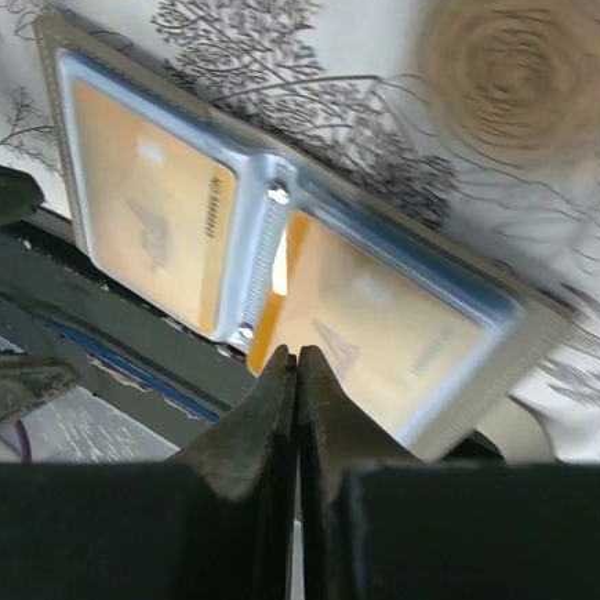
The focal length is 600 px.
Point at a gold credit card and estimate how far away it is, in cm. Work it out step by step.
Location: (346, 306)
Opposite edges: (270, 287), (435, 390)
Size in the image = √((435 − 270)² + (390 − 287)²) = 195 px
Physical size ≈ 5.5 cm
Depth = focal length × physical size / size in the image = 600 × 5.5 / 195 = 16.9 cm
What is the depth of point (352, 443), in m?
0.085
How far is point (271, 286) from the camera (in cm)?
17.5
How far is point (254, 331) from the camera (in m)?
0.197
